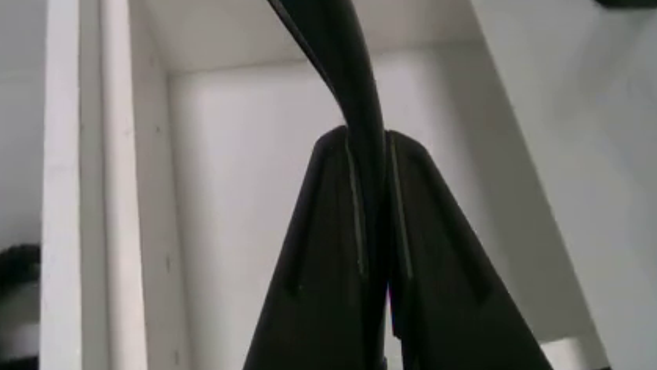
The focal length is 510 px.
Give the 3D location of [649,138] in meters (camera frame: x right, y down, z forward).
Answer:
(0.117, -0.017, 0.185)

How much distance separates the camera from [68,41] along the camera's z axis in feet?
0.980

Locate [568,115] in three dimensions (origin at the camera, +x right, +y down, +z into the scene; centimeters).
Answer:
(10.8, -3.2, 23.0)

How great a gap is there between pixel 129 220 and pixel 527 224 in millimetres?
354

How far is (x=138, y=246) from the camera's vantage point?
0.953ft

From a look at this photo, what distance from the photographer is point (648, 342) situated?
0.205 meters

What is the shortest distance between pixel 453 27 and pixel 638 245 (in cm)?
32.6

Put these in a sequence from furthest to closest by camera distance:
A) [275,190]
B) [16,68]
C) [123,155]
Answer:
[16,68], [275,190], [123,155]

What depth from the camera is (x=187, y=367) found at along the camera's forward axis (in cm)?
36.8

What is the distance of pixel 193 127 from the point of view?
470 millimetres

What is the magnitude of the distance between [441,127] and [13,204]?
721 mm

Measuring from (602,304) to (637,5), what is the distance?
129 mm

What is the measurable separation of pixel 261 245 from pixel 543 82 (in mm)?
272

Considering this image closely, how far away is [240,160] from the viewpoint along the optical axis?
0.467m

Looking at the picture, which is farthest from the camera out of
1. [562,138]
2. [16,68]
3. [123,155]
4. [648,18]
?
[16,68]

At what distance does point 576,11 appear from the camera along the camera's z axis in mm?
212

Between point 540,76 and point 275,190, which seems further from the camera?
point 275,190

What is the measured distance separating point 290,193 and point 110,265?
206mm

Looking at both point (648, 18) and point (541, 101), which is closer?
point (648, 18)

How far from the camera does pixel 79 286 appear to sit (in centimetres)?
24.7

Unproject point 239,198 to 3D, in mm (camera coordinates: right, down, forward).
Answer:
(-79, 11, 453)

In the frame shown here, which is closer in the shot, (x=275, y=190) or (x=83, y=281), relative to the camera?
(x=83, y=281)

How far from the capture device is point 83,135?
0.280 m
